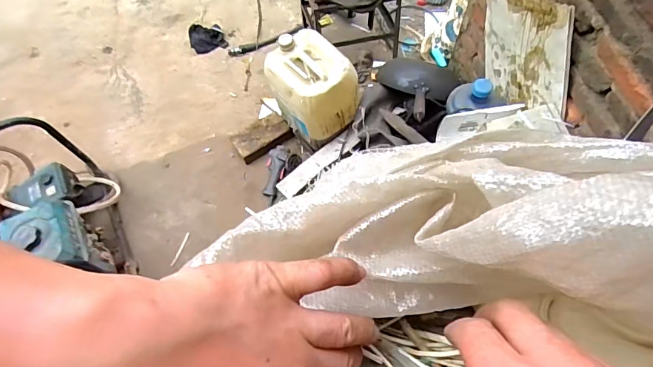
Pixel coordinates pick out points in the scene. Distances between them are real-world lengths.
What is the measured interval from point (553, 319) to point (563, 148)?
12.5cm

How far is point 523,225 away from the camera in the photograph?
197mm

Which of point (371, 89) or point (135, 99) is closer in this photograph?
point (371, 89)

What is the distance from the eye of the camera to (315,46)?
4.077 feet

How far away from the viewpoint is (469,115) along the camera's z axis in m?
1.182

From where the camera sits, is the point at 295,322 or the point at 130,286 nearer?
the point at 130,286

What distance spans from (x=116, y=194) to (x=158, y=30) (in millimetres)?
870

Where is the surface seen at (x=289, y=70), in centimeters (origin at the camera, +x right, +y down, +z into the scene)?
(-11.0, -33.8, 126.7)

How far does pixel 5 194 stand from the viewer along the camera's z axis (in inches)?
63.59

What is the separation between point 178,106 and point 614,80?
1637 millimetres

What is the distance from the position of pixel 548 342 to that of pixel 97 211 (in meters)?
1.683

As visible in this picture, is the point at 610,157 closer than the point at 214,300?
No

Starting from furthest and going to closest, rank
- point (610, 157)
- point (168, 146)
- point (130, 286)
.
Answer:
point (168, 146), point (610, 157), point (130, 286)

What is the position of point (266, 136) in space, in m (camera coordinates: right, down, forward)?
(-0.225, -0.175, 1.577)

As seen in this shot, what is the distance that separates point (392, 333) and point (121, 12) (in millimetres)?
2187

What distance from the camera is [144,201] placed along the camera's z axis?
1.682 meters

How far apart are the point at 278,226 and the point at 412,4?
1.817 metres

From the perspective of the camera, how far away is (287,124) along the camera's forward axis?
1.562m

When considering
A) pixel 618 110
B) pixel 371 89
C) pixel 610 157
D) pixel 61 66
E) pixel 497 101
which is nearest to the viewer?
pixel 610 157

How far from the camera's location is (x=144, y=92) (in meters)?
1.959

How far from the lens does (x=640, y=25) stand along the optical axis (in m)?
0.757

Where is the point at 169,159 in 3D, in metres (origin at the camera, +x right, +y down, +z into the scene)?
(-0.642, -0.098, 1.727)

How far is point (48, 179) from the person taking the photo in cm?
149.8
